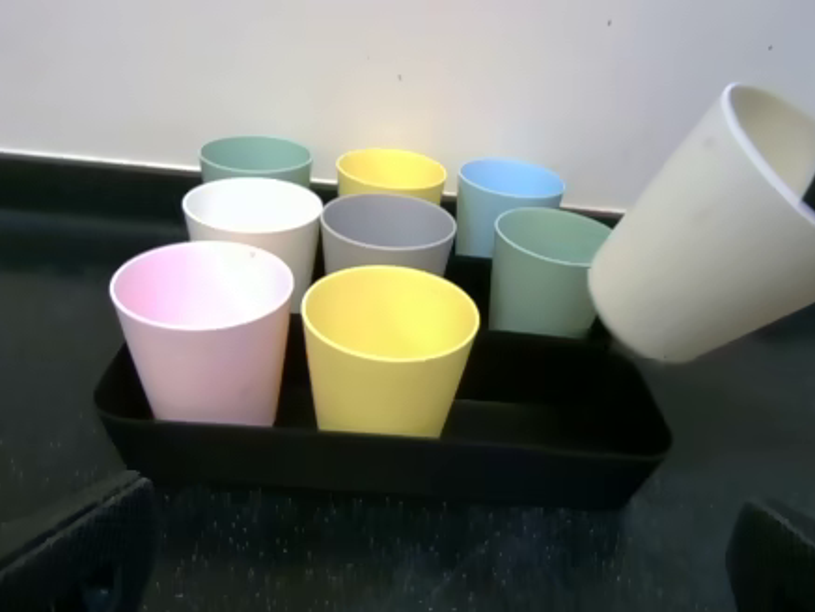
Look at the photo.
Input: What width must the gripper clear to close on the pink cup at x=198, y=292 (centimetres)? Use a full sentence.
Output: From the image, the width of the pink cup at x=198, y=292 is estimated at 6.4cm.
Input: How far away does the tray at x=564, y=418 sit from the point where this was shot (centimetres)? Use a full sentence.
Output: From where the picture was taken, the tray at x=564, y=418 is about 33.8cm away.
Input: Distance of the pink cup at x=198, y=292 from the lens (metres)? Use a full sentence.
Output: Relative to the camera, the pink cup at x=198, y=292 sits at a depth of 0.283m.
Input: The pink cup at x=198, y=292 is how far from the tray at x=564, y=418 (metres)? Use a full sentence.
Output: The distance from the tray at x=564, y=418 to the pink cup at x=198, y=292 is 0.204m.
